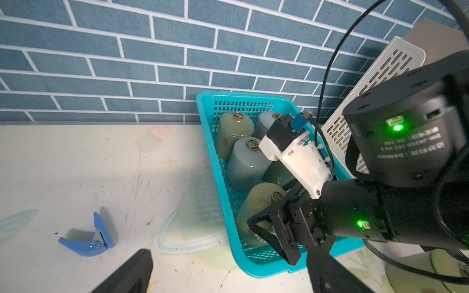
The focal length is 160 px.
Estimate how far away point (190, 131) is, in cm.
44.7
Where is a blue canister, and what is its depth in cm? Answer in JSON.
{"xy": [248, 165], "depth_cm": 30.5}
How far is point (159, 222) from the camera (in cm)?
29.6
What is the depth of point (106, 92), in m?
0.38
